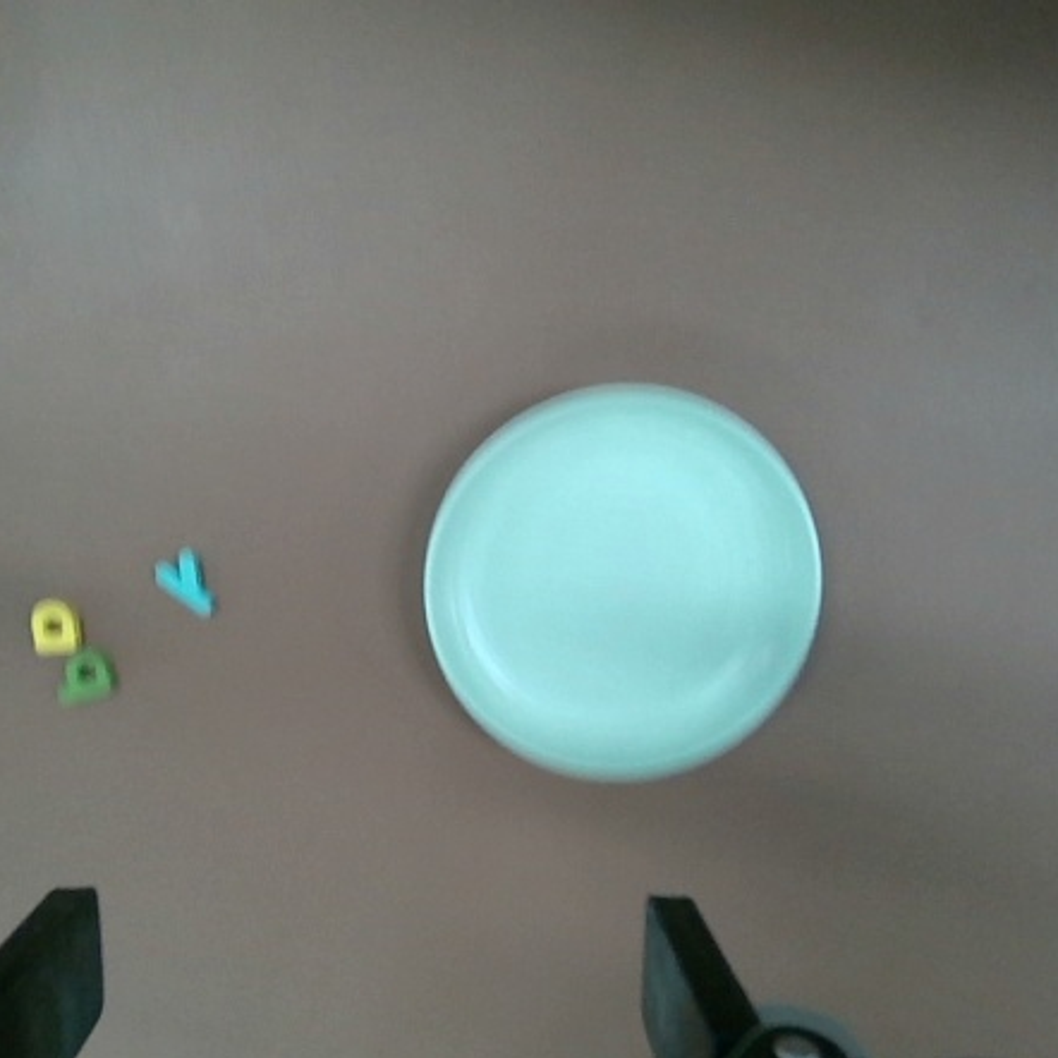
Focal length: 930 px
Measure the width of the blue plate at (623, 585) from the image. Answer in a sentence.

The true width of the blue plate at (623, 585) is 19.7 cm.

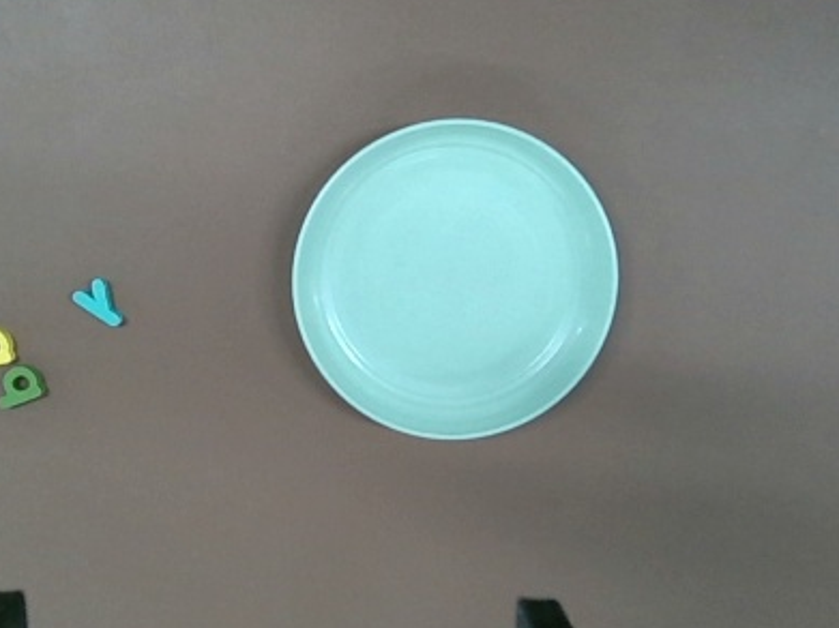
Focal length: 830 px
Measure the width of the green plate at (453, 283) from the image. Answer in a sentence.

The true width of the green plate at (453, 283) is 19.9 cm.

